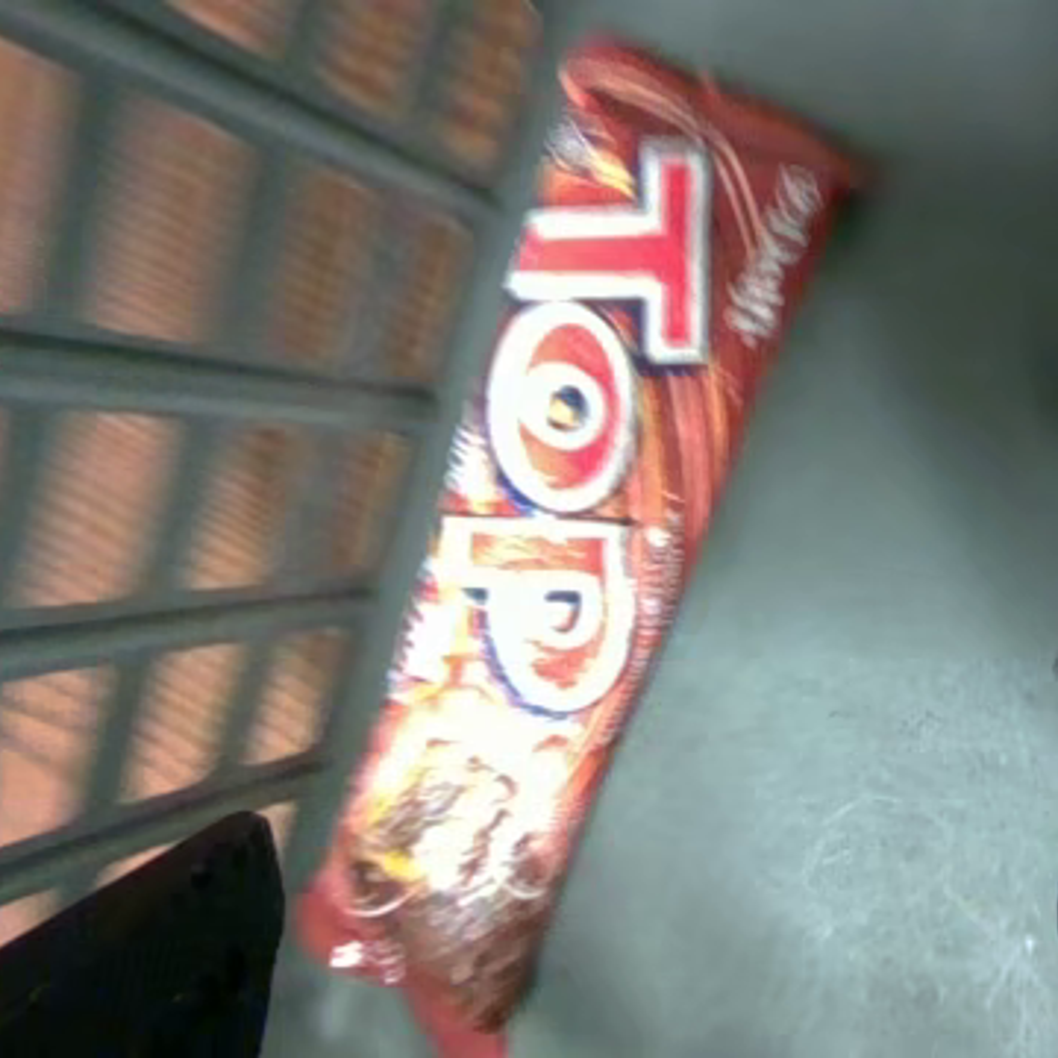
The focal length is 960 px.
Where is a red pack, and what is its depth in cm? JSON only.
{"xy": [692, 189], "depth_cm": 15.2}
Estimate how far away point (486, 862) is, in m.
0.170
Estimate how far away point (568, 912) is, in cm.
18.3
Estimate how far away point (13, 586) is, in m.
0.130
